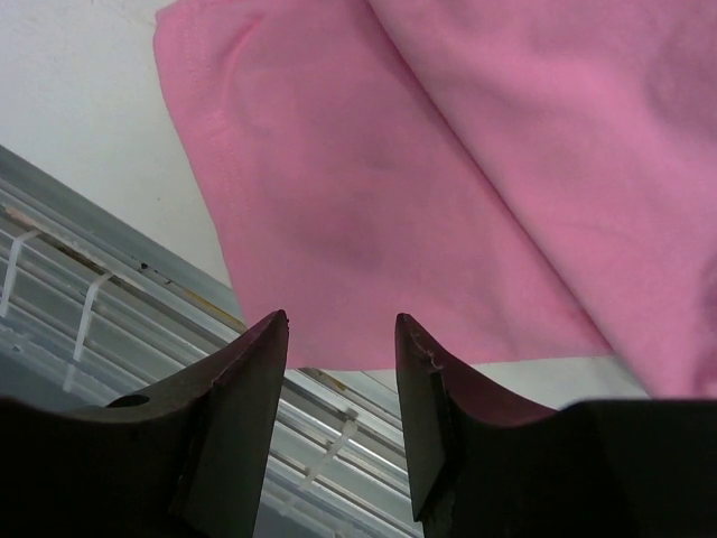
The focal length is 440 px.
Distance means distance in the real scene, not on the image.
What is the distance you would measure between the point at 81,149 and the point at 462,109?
17.8cm

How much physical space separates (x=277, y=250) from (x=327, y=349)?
0.059 meters

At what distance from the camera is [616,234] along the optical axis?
17.6 cm

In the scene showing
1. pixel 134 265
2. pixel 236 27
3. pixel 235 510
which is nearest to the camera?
pixel 235 510

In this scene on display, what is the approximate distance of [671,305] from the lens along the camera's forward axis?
0.602 ft

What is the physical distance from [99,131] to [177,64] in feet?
0.177

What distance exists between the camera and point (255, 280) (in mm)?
222

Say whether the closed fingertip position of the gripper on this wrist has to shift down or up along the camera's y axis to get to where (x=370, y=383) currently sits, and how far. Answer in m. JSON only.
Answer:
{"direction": "down", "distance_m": 0.043}

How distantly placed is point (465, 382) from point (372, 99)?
0.127 metres

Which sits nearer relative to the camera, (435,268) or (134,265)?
(435,268)

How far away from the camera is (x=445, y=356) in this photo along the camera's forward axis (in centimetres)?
10.6

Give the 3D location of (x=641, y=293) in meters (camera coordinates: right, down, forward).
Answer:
(0.119, 0.007, 0.183)

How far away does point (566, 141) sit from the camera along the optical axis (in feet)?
0.549

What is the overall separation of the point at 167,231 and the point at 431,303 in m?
0.136

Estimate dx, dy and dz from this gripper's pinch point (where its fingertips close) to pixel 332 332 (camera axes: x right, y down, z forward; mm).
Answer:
(-7, 13, 77)

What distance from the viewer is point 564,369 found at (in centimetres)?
21.1

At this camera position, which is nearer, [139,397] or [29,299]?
[139,397]

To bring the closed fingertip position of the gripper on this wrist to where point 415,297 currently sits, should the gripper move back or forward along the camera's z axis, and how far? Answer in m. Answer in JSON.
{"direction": "forward", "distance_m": 0.059}

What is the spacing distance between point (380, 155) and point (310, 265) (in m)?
0.062

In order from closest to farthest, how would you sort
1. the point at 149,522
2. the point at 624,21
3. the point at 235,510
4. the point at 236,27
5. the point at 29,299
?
the point at 149,522, the point at 235,510, the point at 624,21, the point at 236,27, the point at 29,299

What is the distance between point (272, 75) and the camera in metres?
0.178

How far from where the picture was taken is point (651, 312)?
0.609 ft

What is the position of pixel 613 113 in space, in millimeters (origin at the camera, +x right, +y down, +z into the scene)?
(94, -60, 160)

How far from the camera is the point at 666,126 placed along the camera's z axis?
158mm

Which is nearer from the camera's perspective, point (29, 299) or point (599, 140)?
point (599, 140)

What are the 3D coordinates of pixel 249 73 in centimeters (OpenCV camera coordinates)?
(-4.5, -8.3, 17.9)

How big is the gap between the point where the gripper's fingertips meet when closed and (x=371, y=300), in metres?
0.066
